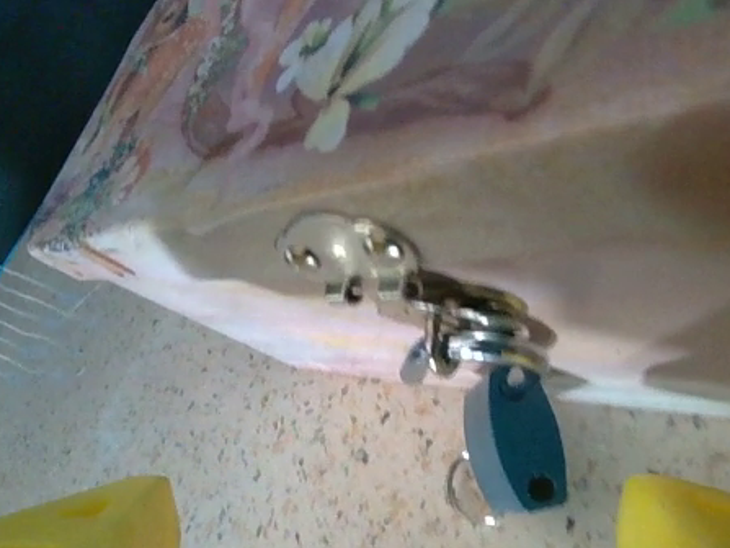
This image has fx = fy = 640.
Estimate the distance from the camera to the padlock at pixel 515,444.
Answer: 10.7 centimeters
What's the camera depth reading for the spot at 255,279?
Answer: 11.1 centimeters
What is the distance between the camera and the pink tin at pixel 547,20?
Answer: 5.7 centimeters
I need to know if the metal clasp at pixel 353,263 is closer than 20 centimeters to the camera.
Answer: yep
